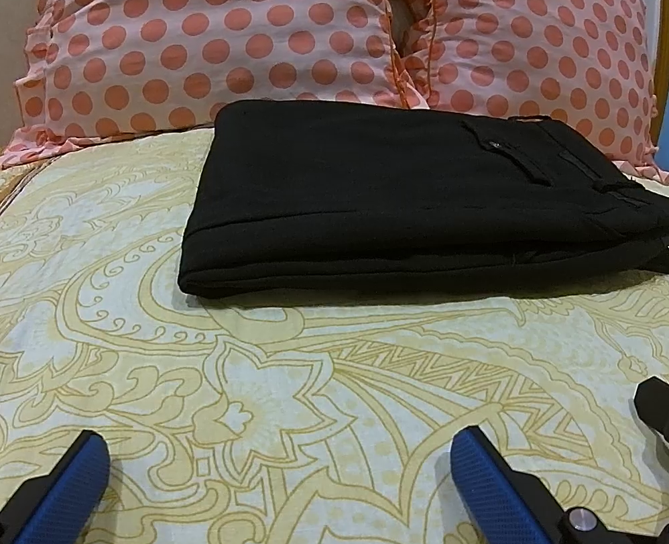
* **range delta the point at (512, 74) minus the point at (53, 416):** 31 cm
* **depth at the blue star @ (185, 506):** Not in frame
* **bedsheet visible:** Yes
* **camera-to-point at (520, 289) distance:** 19 cm
